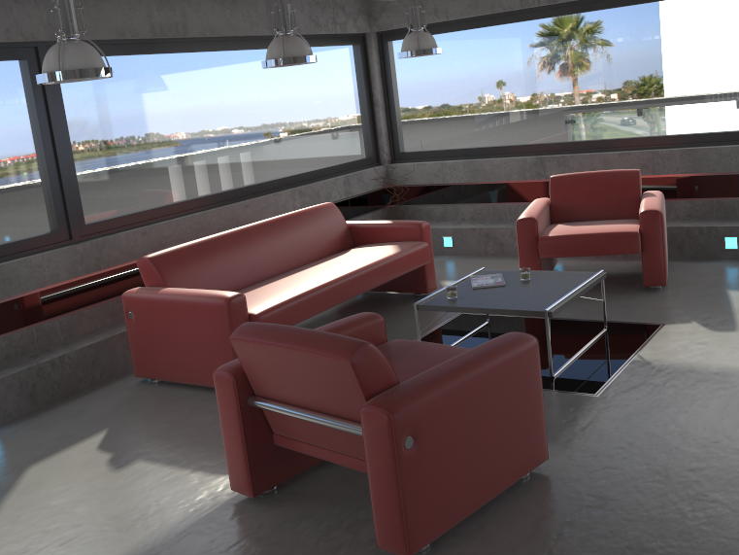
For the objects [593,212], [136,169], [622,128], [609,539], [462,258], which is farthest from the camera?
[462,258]

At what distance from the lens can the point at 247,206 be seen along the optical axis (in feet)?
26.1

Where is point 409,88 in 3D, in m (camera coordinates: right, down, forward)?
(0.45, -2.13, 9.66)

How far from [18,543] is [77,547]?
1.04ft

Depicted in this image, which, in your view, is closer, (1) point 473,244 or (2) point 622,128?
(2) point 622,128

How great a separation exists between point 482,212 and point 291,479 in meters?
5.49

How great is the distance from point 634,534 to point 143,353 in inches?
147

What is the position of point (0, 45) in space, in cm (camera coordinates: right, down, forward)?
(-256, -161, 598)

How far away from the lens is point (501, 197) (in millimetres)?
9142

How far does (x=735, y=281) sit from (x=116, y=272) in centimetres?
493

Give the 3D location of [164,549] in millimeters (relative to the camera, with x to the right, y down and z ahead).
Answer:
(-892, 1183, 3828)

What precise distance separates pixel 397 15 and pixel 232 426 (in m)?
6.39

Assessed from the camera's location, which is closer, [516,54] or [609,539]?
[609,539]

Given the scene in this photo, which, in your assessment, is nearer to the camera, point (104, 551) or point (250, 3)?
point (104, 551)

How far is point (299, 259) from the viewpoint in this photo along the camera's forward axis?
284 inches

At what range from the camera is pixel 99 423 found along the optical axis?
216 inches

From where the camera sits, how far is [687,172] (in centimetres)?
800

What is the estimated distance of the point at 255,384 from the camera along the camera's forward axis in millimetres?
4006

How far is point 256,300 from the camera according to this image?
5.96 meters

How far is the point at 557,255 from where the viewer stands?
6987mm

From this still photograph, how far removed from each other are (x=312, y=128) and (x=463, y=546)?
6102mm

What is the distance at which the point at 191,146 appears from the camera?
757 cm

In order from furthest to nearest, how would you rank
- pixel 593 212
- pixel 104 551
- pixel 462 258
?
pixel 462 258, pixel 593 212, pixel 104 551
